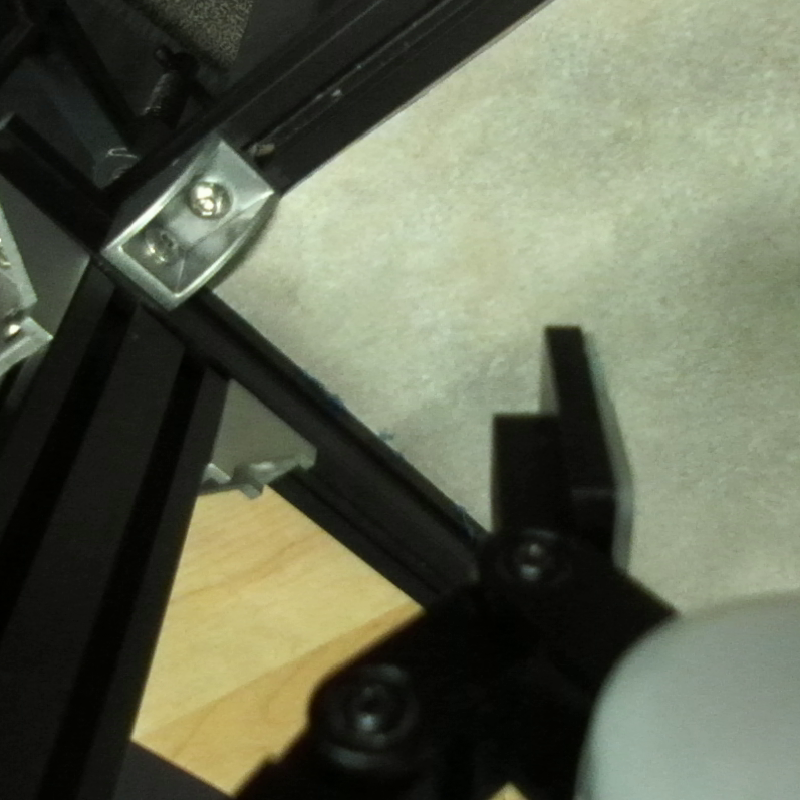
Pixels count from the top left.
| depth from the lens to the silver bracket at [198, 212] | 8.9 inches |
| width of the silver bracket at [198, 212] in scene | 0.9 inches |
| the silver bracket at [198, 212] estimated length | 1.4 inches |
